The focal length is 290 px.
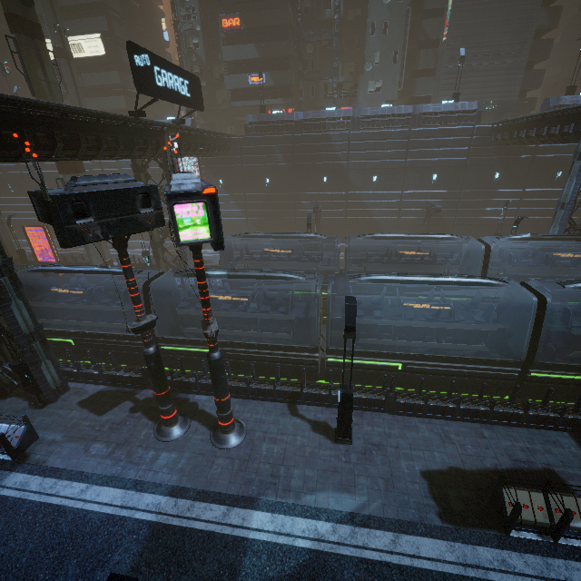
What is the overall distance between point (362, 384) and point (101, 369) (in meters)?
12.6

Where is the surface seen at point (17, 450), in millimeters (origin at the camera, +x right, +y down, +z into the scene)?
(-10234, 6011, 10898)

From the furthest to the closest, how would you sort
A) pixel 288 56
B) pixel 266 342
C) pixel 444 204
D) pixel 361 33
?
pixel 361 33 → pixel 288 56 → pixel 444 204 → pixel 266 342

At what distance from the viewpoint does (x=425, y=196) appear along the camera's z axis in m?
31.7

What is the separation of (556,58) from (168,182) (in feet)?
256

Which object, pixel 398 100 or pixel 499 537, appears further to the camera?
pixel 398 100

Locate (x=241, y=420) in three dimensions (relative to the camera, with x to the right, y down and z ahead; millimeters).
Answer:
(-2048, 5392, 12023)

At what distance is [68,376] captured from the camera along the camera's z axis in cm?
1445

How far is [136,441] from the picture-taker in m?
11.4

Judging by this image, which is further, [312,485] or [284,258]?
[284,258]

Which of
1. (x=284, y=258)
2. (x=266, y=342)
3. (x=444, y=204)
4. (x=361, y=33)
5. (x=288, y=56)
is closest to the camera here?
(x=266, y=342)

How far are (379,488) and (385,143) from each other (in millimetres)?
30811

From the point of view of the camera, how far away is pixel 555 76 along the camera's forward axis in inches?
2203

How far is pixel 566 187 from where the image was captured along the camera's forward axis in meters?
18.7

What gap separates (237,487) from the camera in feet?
31.7

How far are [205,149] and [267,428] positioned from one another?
24.3 meters

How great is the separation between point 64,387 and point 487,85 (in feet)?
166

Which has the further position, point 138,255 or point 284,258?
point 138,255

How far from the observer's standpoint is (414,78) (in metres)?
38.7

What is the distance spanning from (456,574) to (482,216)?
3335 centimetres

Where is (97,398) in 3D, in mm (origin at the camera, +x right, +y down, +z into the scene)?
(-8986, 5011, 13531)

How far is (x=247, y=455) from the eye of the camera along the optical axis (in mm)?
10695

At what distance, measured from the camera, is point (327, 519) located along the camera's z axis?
873cm
